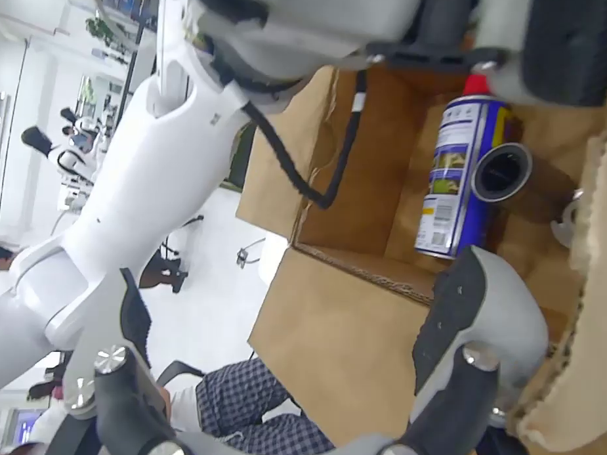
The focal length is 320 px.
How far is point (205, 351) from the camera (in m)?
2.32
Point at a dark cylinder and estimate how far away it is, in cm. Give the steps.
Location: (501, 170)
Opposite edges: (481, 159), (562, 211)
Apparent size = √((562 − 481)² + (211 − 159)²) = 96 px
True size ≈ 8.6 cm
Distance = focal length × true size ÷ apparent size = 320 × 8.6 ÷ 96 = 28.7 cm
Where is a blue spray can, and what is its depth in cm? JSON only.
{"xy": [465, 174], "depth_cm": 28.8}
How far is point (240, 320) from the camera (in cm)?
201.3
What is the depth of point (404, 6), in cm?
9.1
